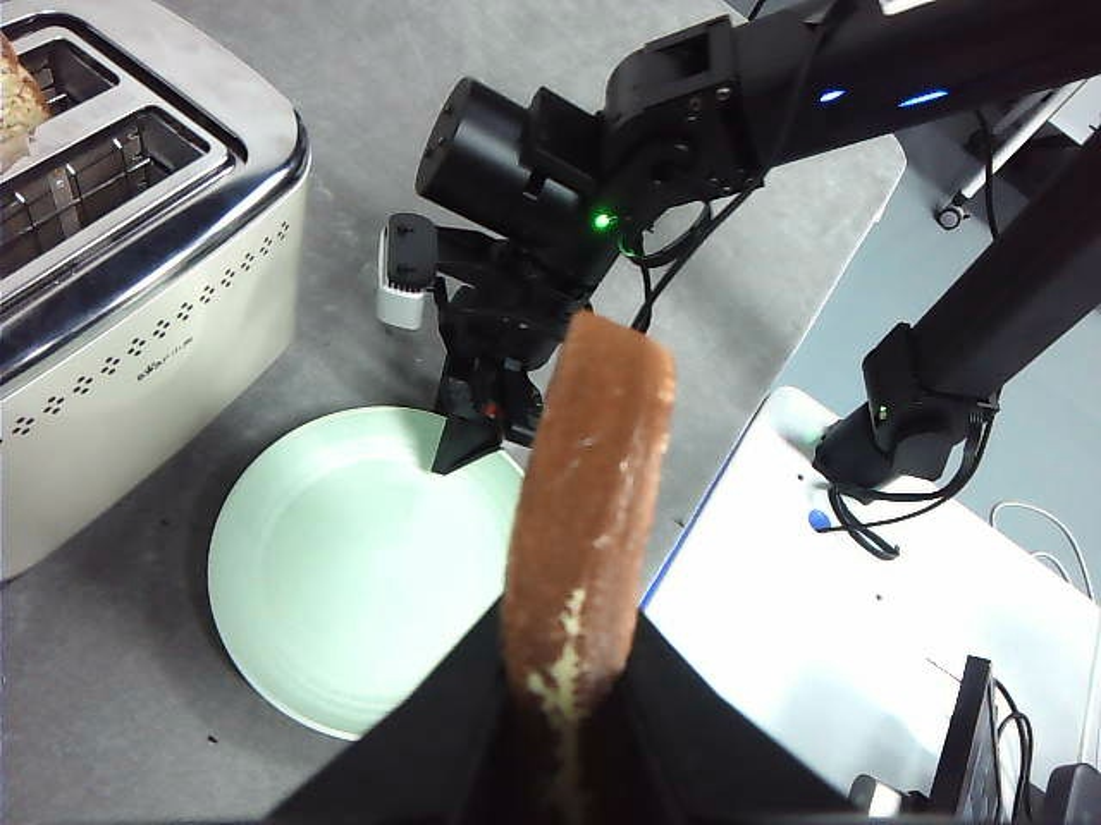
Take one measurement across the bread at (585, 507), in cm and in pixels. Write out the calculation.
Physical span ~ 4.8 cm
Edges: (543, 747), (618, 326)
Apparent span = sqrt((618 - 543)**2 + (747 - 326)**2) = 428 px
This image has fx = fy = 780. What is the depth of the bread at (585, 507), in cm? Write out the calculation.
Depth = focal length * physical span / apparent span = 780 * 4.8 / 428 = 8.7 cm
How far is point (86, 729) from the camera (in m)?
0.391
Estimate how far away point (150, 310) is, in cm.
32.9
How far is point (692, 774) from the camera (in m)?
0.071
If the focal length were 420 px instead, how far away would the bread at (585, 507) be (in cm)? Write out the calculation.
Depth = focal length * physical span / apparent span = 420 * 4.8 / 428 = 4.7 cm
